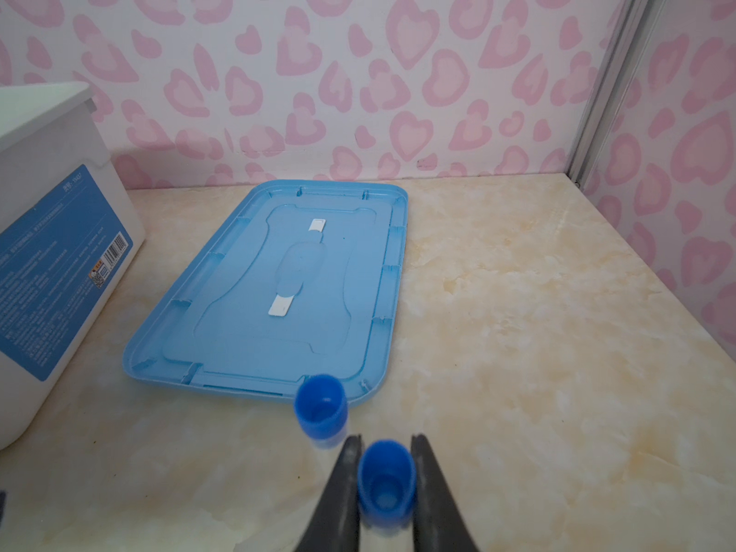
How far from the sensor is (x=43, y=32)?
45.1 cm

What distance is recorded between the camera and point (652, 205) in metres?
0.402

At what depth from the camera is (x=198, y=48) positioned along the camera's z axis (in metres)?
0.454

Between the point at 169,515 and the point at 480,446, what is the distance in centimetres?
22.2

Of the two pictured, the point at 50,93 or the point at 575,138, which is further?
the point at 575,138

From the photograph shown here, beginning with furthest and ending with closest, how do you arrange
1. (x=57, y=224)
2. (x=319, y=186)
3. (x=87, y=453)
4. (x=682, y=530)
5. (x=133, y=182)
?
1. (x=133, y=182)
2. (x=319, y=186)
3. (x=57, y=224)
4. (x=87, y=453)
5. (x=682, y=530)

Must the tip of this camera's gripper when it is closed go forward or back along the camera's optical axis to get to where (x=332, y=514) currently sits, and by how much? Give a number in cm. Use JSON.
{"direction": "back", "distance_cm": 2.9}

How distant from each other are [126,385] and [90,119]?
26.7 cm

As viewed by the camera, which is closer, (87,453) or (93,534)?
(93,534)

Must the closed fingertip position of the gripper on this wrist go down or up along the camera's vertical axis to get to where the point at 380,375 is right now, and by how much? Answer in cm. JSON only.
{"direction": "down", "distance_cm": 3.1}

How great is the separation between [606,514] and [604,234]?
32.0cm

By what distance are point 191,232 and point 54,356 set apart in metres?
0.205

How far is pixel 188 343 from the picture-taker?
309 millimetres

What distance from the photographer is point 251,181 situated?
22.68 inches

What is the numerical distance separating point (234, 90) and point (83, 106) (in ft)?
0.662

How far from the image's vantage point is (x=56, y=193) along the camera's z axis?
11.97 inches

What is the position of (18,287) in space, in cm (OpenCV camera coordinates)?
(-27.7, 0.9, 26.2)

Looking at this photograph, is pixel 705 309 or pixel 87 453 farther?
pixel 705 309

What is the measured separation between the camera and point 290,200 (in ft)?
1.585

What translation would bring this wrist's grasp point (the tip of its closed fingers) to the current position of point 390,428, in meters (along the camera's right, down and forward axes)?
(0.015, 0.063, 0.150)

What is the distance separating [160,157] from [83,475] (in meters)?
0.477

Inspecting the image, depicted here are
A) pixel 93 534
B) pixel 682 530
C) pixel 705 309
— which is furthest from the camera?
pixel 705 309

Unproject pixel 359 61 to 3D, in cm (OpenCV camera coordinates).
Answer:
(-1.2, -29.4, 45.6)

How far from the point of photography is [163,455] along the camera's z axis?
0.245 m

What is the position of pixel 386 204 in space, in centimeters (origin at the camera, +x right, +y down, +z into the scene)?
(2.9, -10.0, 46.1)

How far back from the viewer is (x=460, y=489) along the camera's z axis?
0.212 metres

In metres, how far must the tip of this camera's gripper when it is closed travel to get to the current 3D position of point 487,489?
0.167
